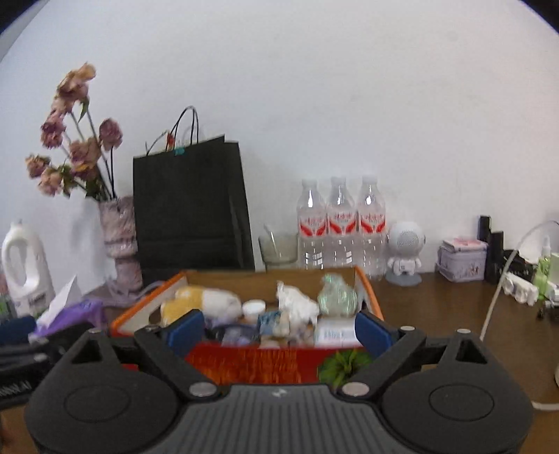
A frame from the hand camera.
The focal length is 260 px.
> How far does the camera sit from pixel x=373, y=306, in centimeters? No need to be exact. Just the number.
29
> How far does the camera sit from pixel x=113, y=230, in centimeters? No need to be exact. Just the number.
54
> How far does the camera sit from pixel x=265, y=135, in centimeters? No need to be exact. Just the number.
54
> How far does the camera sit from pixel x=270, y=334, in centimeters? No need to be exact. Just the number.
35
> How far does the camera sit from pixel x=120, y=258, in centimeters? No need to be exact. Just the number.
57
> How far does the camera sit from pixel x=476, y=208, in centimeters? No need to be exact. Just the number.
49
